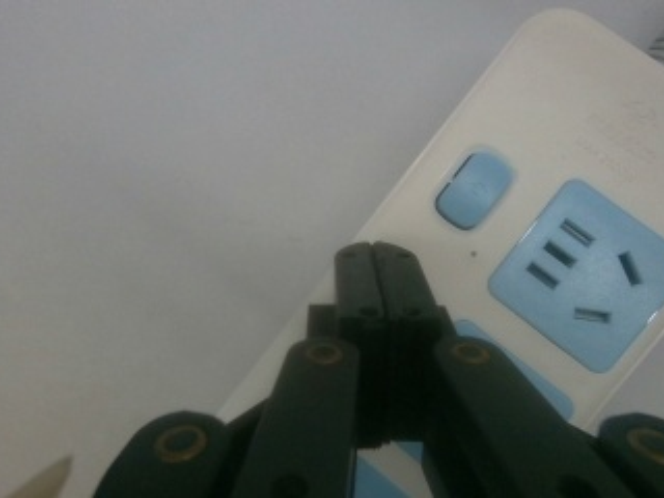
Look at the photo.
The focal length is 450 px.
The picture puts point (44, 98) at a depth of 0.157 m.
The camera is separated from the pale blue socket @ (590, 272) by 0.106 m.
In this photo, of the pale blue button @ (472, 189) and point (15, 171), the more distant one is point (15, 171).
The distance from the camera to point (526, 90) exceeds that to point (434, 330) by 0.036 m.
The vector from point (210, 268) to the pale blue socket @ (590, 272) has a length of 0.110 m.
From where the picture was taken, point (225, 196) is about 0.149 m away.
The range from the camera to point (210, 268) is 0.149 m.
